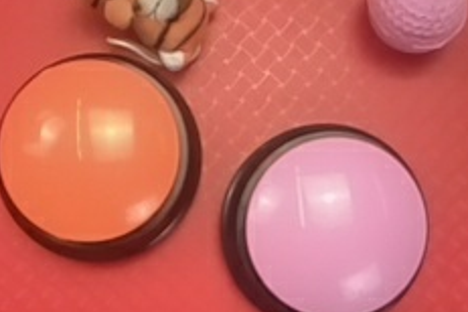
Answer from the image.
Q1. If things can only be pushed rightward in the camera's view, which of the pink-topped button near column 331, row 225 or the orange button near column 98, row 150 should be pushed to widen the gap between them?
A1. The pink-topped button

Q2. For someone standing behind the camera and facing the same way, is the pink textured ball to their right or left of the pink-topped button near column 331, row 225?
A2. Right

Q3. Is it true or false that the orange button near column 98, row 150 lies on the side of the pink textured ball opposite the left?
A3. False

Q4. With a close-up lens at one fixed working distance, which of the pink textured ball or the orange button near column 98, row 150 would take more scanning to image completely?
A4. The orange button

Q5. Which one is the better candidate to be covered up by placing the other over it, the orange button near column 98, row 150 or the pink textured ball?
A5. The pink textured ball

